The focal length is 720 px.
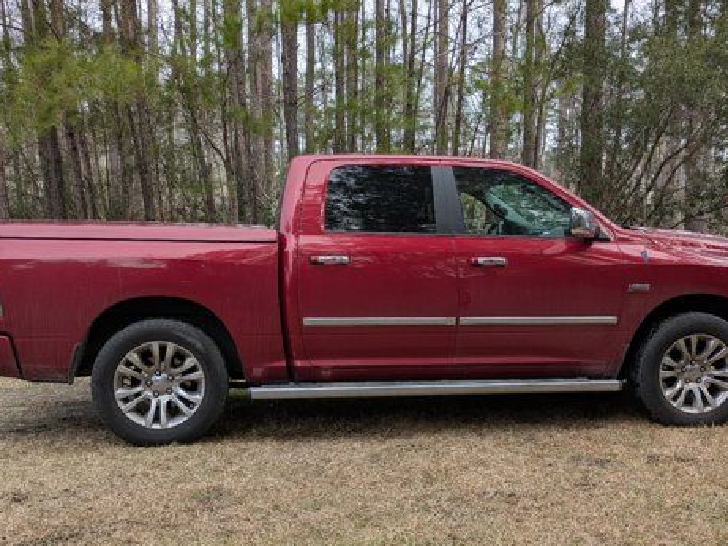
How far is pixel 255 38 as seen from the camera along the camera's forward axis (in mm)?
10350

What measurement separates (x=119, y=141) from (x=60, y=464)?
32.1 ft

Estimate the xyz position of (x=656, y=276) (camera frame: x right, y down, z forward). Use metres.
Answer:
(1.95, 0.03, 4.74)

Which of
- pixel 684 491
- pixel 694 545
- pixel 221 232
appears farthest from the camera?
pixel 221 232

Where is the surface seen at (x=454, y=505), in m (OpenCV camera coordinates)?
(0.44, 1.13, 3.46)

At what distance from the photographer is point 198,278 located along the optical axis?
4.54 meters

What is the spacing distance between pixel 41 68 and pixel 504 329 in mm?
6861

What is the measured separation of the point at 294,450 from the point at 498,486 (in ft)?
4.51

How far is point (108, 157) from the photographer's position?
57.4 feet

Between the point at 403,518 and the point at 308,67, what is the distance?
13226 mm

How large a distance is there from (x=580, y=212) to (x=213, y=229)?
2.36 metres

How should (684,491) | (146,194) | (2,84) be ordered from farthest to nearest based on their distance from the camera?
(146,194)
(2,84)
(684,491)

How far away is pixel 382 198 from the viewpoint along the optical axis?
481 centimetres

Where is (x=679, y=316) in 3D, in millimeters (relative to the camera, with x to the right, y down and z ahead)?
(2119, 291, 4761)

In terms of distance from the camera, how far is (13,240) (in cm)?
443

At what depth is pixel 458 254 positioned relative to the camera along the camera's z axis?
184 inches

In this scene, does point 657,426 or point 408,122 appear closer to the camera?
point 657,426

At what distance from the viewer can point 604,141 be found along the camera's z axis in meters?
10.6

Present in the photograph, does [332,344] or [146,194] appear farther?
[146,194]

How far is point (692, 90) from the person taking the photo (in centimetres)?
974

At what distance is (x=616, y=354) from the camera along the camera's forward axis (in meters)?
4.83

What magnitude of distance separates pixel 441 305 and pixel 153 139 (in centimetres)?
993
